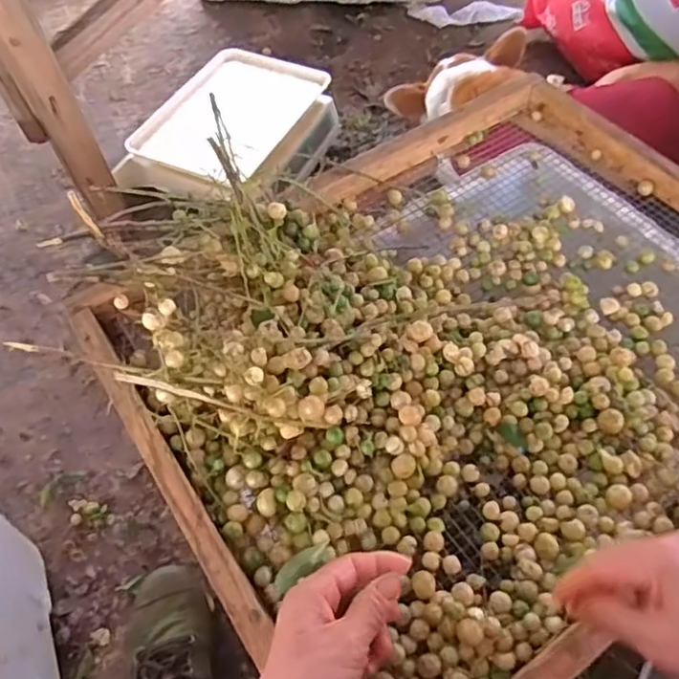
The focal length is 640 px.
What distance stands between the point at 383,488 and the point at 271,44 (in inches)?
46.35

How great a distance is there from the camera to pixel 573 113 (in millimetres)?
710

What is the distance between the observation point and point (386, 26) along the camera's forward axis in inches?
54.40

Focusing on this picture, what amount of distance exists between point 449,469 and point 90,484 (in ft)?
1.730

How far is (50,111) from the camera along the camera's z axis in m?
0.847

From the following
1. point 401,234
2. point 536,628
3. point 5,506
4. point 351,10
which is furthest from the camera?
point 351,10

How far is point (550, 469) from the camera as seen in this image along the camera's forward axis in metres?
0.496

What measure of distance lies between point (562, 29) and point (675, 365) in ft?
2.946

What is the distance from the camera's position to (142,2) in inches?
33.76

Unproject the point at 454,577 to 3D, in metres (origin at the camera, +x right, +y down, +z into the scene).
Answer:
(0.081, 0.167, 0.451)

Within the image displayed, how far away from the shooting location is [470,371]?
529 mm

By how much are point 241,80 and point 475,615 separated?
0.972 meters

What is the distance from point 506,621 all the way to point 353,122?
996mm

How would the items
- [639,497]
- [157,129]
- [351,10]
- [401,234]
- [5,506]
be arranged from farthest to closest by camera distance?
[351,10] > [157,129] > [5,506] > [401,234] > [639,497]

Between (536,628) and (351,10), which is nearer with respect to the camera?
(536,628)

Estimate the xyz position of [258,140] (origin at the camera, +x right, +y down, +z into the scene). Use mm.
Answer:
(-132, -326, 1047)

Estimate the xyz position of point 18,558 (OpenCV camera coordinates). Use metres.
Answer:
(-0.332, 0.226, 0.662)

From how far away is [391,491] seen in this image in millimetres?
487

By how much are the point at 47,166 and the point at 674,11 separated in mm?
1082

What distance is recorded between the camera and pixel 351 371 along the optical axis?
50.4cm

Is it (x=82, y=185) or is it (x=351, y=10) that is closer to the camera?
(x=82, y=185)

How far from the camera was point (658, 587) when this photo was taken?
0.332 metres

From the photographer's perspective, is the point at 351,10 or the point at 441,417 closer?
the point at 441,417
